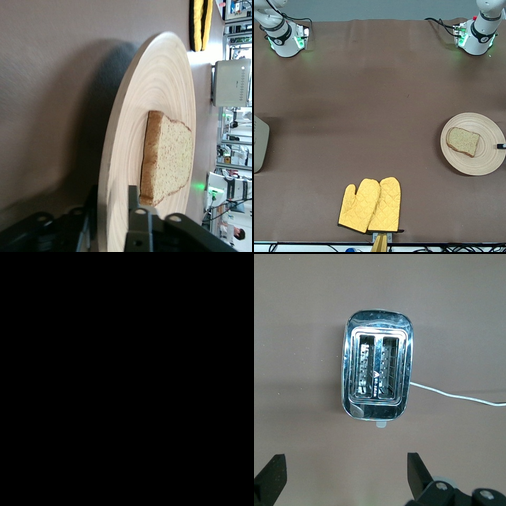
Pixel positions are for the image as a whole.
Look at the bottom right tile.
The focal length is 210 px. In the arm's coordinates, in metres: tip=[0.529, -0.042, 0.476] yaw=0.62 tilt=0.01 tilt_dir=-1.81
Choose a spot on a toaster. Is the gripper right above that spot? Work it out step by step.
Toaster: pixel (375, 378)
Spot straight below the gripper: (355, 391)
Error right in the picture ≈ 0.047 m
Error up in the picture ≈ 0.030 m
Picture right, in the arm's axes = (cos(yaw), sin(yaw)) = (cos(0.62), sin(0.62)) = (0.814, 0.581)
Picture up, in the arm's axes = (-sin(yaw), cos(yaw)) = (-0.581, 0.814)
Move = error right · picture right + error up · picture up = 0.047 · (0.814, 0.581) + 0.030 · (-0.581, 0.814) = (0.021, 0.052) m
Target = tip + move = (0.529, -0.042) + (0.021, 0.052) = (0.550, 0.010) m
Distance to move = √(0.021² + 0.052²) = 0.056 m
Lined up (within 0.02 m)? 0.056 ≥ 0.02, so no
